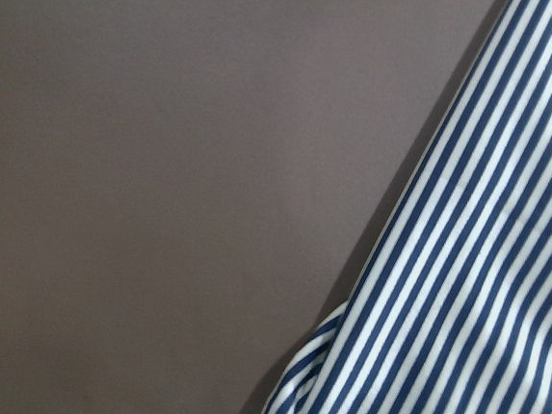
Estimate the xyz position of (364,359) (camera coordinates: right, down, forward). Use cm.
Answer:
(3.2, 5.5, 16.1)

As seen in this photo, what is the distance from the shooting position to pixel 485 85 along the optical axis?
0.173 meters

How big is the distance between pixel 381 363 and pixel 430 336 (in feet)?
0.067

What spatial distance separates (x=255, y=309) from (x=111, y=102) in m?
0.099

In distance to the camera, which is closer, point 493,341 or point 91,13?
point 493,341

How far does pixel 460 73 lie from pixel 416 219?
0.062 meters

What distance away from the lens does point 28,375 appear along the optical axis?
0.165m

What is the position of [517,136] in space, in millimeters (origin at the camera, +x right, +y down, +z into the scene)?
(91, -27, 169)

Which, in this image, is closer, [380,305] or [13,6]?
[380,305]

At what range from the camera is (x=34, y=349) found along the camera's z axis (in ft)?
0.545

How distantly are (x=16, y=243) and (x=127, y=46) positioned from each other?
8.8 centimetres

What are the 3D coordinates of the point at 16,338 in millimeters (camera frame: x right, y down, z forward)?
(-97, 49, 167)

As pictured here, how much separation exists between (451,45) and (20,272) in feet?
0.622

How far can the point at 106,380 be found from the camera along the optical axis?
0.540ft

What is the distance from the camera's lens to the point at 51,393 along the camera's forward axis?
6.46 inches

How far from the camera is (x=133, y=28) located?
182 millimetres

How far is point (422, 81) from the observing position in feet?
0.584

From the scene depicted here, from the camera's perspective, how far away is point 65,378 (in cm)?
16.5

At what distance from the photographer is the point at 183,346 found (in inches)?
6.54

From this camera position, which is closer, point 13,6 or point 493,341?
point 493,341

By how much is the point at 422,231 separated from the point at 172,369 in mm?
105
